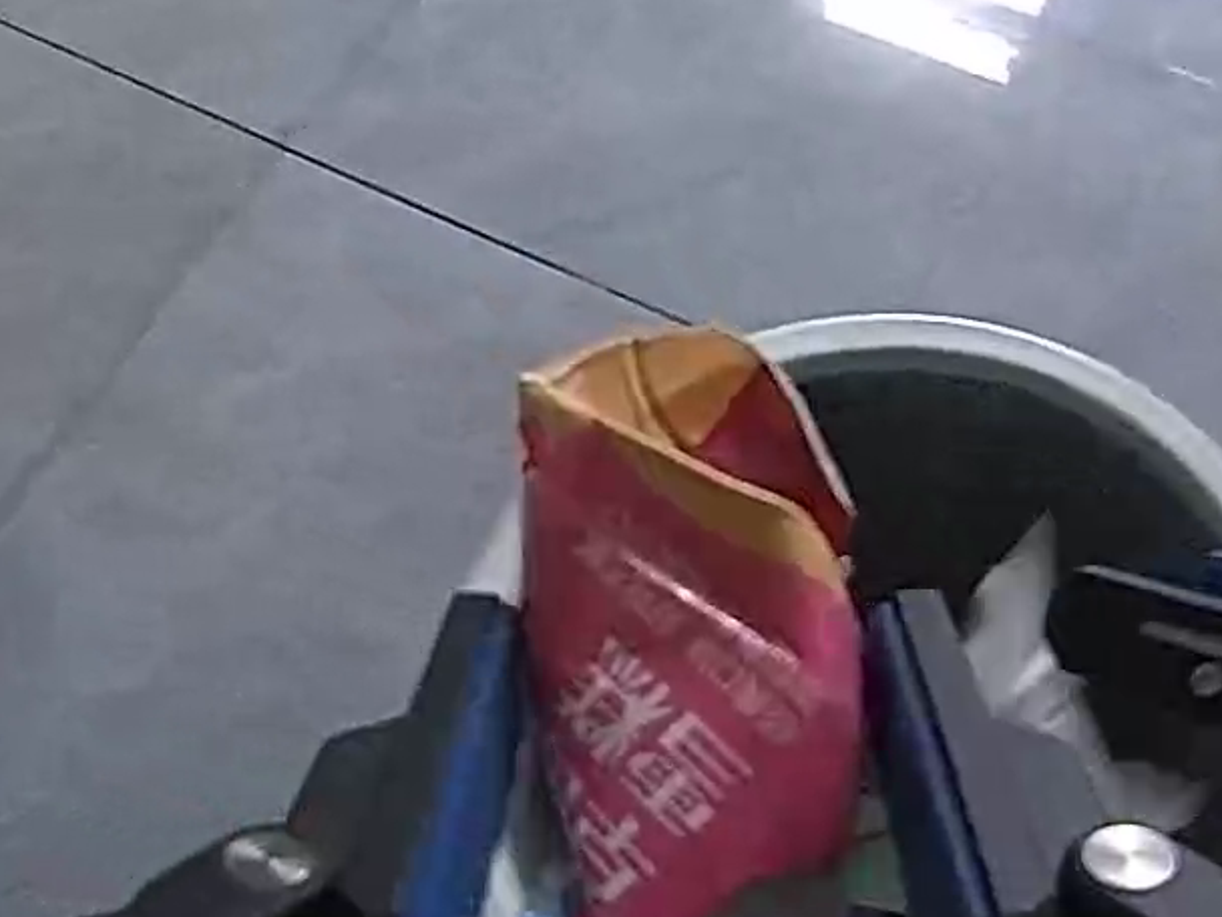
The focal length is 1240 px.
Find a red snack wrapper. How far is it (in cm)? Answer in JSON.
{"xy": [684, 505], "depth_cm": 11.3}
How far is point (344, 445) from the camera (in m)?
0.634
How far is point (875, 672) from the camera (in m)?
0.110
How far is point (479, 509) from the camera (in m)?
0.614
